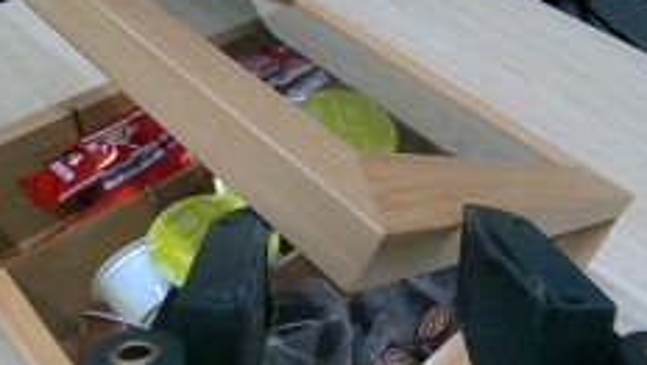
| depth diff the point at column 416, row 48 - the point at column 327, row 305 | 25.2 cm |
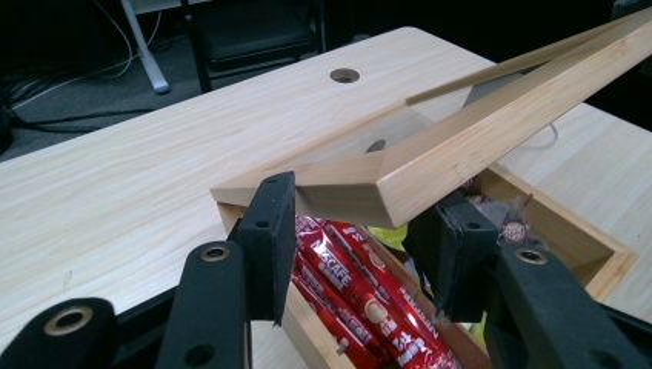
| depth diff the point at column 105, row 46 - the point at column 563, row 119 | 103.2 cm |
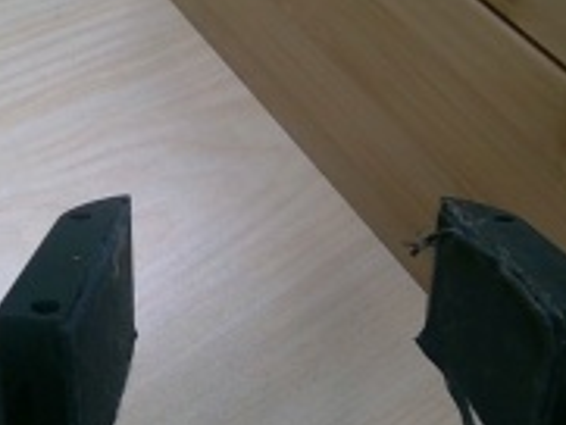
| depth diff the point at column 142, row 23 - the point at column 333, row 157 | 3.3 cm |
